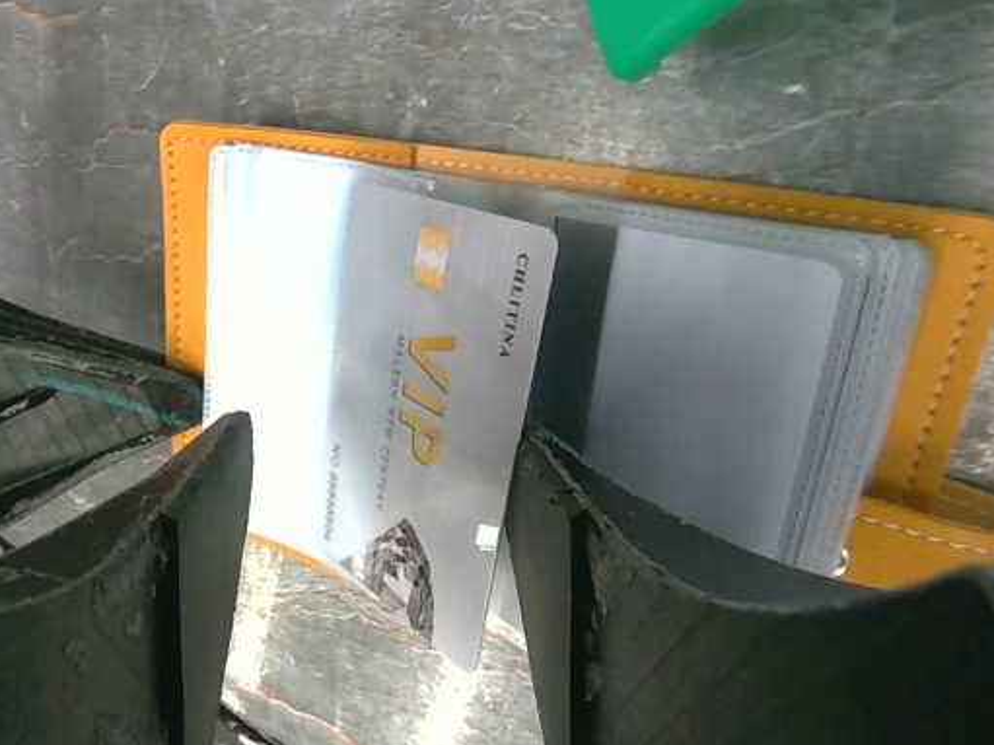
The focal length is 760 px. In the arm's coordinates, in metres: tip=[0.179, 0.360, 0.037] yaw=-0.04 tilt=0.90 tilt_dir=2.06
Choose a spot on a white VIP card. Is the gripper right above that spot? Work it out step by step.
White VIP card: at (378, 310)
Spot straight below the gripper: (394, 425)
Offset right in the image ~ -0.005 m
Offset up in the image ~ 0.024 m
Image right, in the arm's axes = (cos(yaw), sin(yaw)) = (cos(-0.04), sin(-0.04)) = (0.999, -0.040)
Image up, in the arm's axes = (-sin(yaw), cos(yaw)) = (0.040, 0.999)
Move = offset right * image right + offset up * image up = -0.005 * (0.999, -0.040) + 0.024 * (0.040, 0.999) = (-0.004, 0.024) m
Target = tip + move = (0.179, 0.360) + (-0.004, 0.024) = (0.175, 0.384) m
Distance to move = sqrt((-0.004)**2 + 0.024**2) = 0.024 m
Lined up (within 0.02 m)? 0.024 >= 0.02, so no
